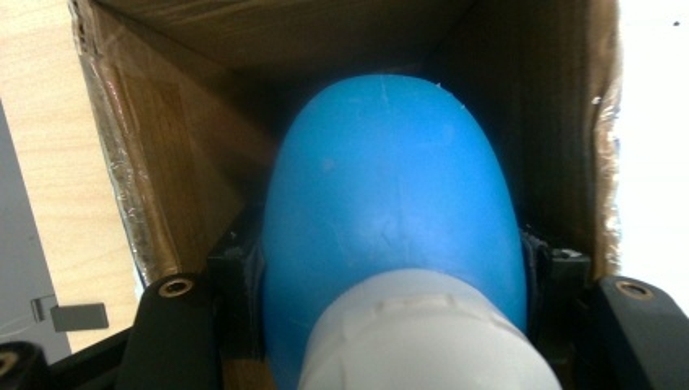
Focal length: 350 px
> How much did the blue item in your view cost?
I can't tell what it cost from the photo.
> Say how far the box @ [182, 163] is from the point at [99, 73]. Reply in plain English.
Close to 2.9 centimetres.
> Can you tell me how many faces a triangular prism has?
Five faces
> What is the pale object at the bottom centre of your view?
It looks like the white cap of a bottle.
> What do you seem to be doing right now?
Moving a bottle into or out of a box
